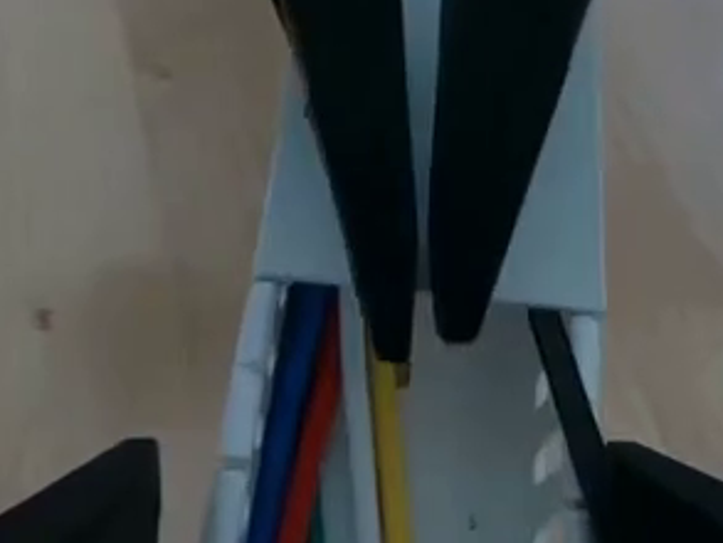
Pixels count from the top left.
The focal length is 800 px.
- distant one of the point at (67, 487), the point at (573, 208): point at (573, 208)
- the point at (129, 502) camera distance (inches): 3.4
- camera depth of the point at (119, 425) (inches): 6.1
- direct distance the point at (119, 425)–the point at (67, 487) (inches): 2.9
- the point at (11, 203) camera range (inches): 7.1
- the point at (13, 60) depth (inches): 7.9
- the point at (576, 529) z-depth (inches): 4.2
